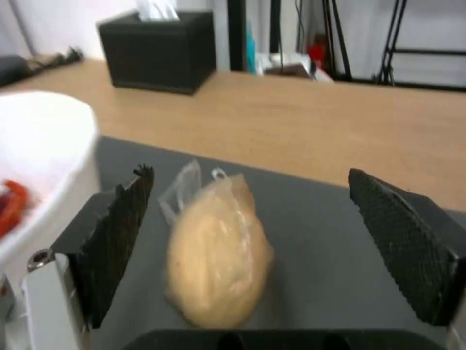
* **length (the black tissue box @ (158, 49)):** 22 cm
